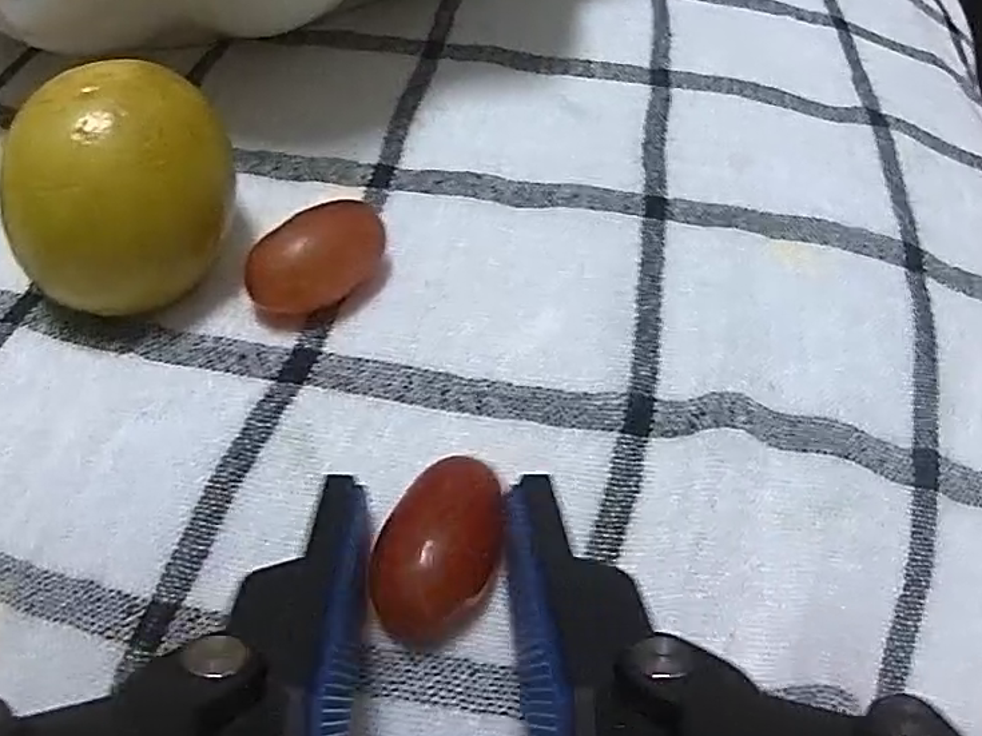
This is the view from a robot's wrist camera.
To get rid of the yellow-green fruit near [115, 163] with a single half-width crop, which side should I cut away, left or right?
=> Left.
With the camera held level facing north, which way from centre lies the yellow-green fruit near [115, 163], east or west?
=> West.
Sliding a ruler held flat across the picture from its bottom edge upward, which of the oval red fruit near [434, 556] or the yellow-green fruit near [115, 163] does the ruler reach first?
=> The oval red fruit.
